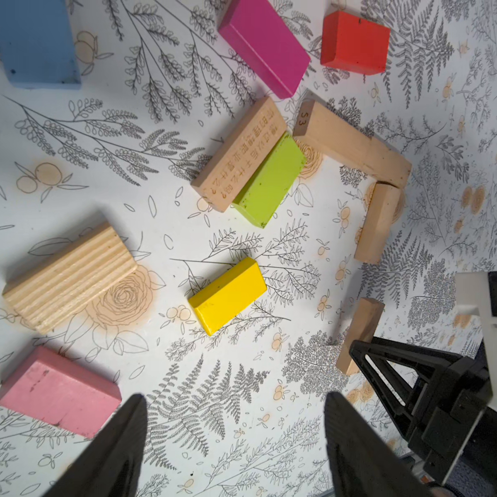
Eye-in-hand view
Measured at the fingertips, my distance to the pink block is 12.3 centimeters.
